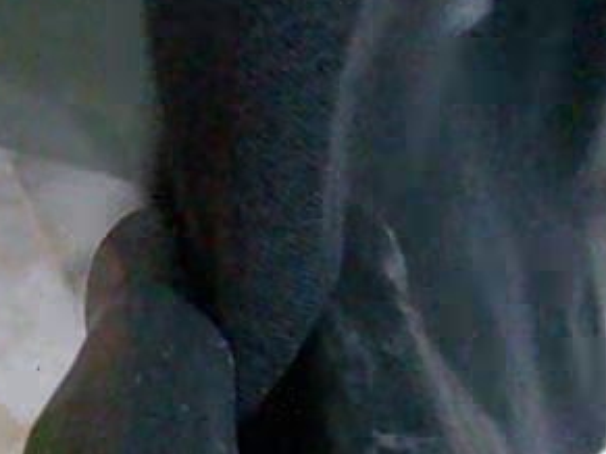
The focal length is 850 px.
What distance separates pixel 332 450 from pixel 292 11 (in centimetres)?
3.1

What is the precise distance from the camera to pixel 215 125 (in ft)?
0.199

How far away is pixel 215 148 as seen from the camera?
62mm

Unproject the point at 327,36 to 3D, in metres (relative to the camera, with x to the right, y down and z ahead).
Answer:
(0.002, -0.013, 0.058)

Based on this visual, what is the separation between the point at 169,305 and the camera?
0.064 meters

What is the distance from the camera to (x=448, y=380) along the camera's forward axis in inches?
2.59

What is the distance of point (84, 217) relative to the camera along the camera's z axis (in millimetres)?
789

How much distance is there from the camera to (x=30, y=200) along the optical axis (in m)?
0.787

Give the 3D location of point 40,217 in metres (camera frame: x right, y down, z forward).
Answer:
(-0.251, -0.009, 0.782)

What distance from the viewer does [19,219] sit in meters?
0.779

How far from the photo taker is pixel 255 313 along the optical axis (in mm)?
65

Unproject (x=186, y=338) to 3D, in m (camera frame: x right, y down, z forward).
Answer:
(-0.009, 0.008, 0.062)

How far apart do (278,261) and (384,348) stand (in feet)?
0.033

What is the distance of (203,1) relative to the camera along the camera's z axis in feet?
0.191
